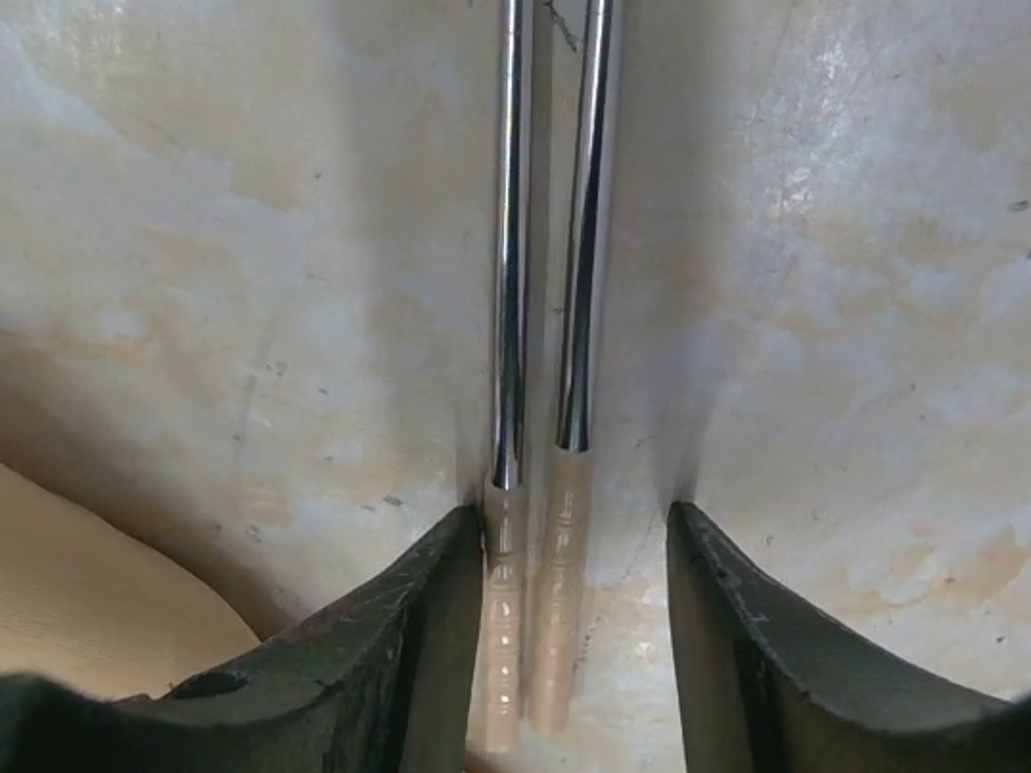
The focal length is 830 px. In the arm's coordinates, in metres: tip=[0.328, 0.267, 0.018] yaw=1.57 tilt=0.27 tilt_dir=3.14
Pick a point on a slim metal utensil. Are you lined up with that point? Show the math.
Slim metal utensil: pixel (558, 578)
Where the gripper would land: (574, 515)
Gap right in the image ~ -0.003 m
Gap up in the image ~ -0.017 m
Image right, in the arm's axes = (cos(yaw), sin(yaw)) = (cos(1.57), sin(1.57)) = (0.001, 1.000)
Image up, in the arm's axes = (-sin(yaw), cos(yaw)) = (-1.000, 0.001)
Move = gap right * image right + gap up * image up = -0.003 * (0.001, 1.000) + (-0.017) * (-1.000, 0.001) = (0.017, -0.003) m
Goal = tip + move = (0.328, 0.267) + (0.017, -0.003) = (0.345, 0.264) m
Length of the move = sqrt(0.017**2 + (-0.003)**2) = 0.017 m
Lined up (within 0.02 m)? 0.017 < 0.02, so yes
